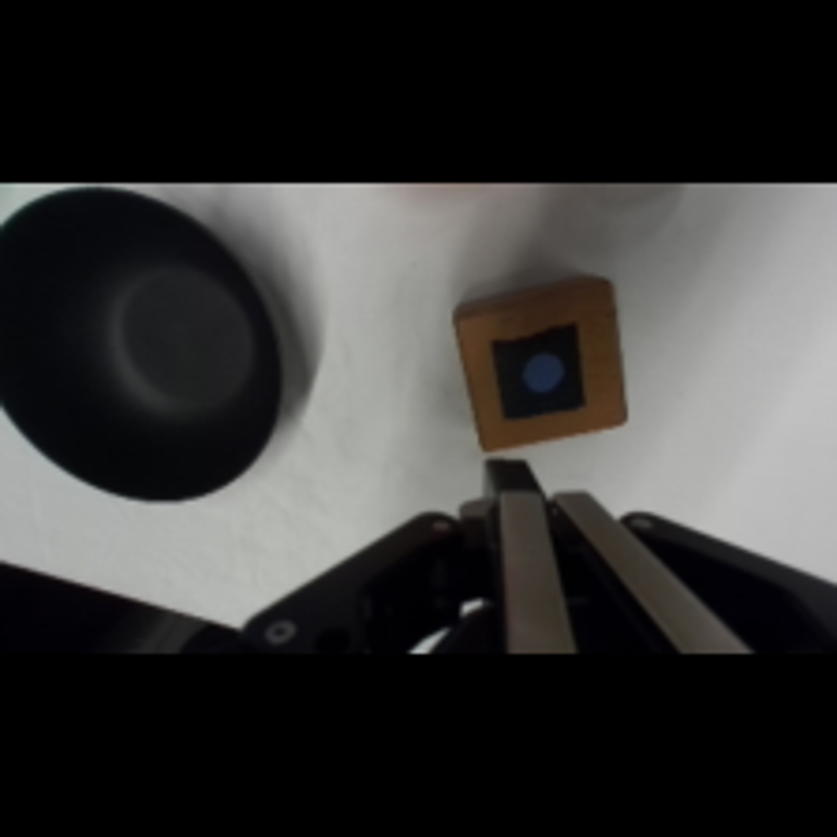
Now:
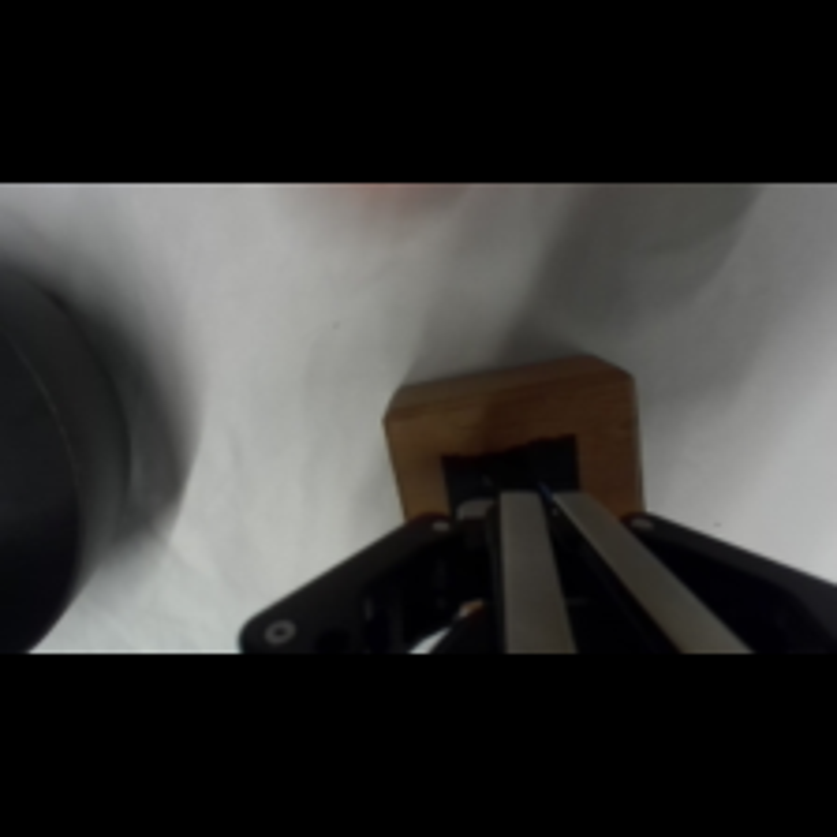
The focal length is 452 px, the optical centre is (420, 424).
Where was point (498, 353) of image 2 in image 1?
[524, 278]
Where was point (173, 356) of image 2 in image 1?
[307, 292]
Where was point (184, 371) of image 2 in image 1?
[314, 302]
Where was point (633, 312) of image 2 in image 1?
[615, 244]
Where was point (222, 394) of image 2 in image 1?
[339, 316]
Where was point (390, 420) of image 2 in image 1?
[458, 319]
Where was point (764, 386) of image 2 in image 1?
[706, 292]
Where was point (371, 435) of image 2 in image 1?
[439, 340]
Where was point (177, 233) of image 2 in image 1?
[310, 208]
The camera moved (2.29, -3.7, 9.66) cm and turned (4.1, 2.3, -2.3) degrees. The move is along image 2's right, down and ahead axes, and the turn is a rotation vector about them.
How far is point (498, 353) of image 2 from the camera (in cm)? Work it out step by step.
In image 1: (524, 278)
Lens distortion: small
With the camera's turn undone = (524, 278) rotated by (-4.1, -2.3, 2.3) degrees = (508, 318)
Disparity in y = 318 - 353 = -35 px
Pixels from centre = 318 - 424 = -106 px
Depth = (focal length * move down - pixels from centre * move ahead) / disparity = (452 * (-3.7) - (-106) * 9.66) / (-35) = (-1672.4 - (-1023.96)) / (-35) = -648.44 / (-35) = 18.5 cm
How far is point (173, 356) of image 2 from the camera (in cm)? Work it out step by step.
In image 1: (307, 292)
Lens distortion: small
With the camera's turn undone = (307, 292) rotated by (-4.1, -2.3, 2.3) degrees = (295, 321)
Disparity in x = 295 - 173 = 122 px
Pixels from centre = 295 - 420 = -125 px
Depth = (focal length * move right - pixels from centre * move ahead) / disparity = (452 * 2.29 - (-125) * 9.66) / 122 = (1035.08 - (-1207.5)) / 122 = 2242.58 / 122 = 18.4 cm
